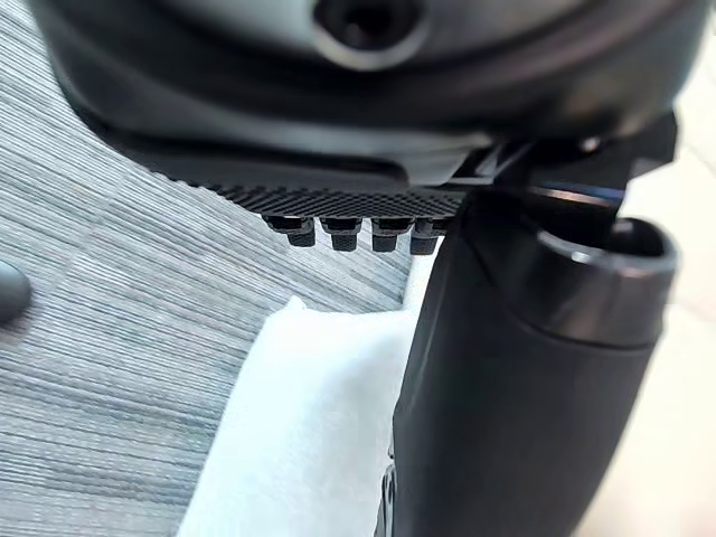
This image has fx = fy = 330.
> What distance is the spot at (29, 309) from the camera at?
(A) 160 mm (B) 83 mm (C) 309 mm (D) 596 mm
C
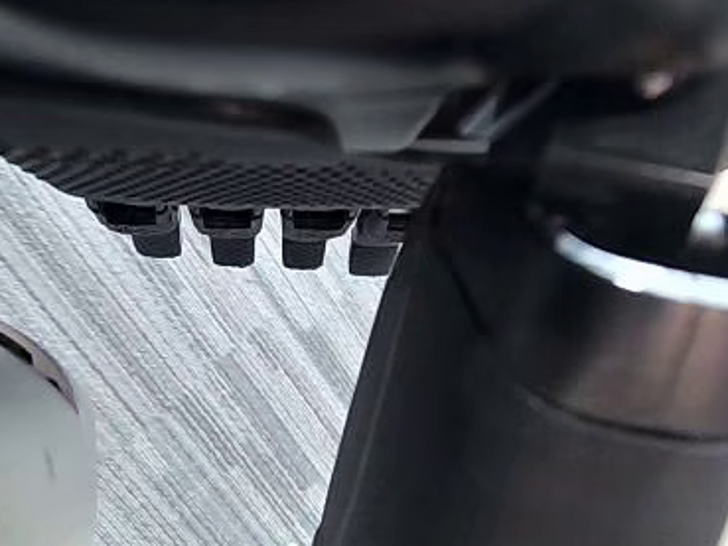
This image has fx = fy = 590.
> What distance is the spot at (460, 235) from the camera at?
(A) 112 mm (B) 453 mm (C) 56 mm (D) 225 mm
C
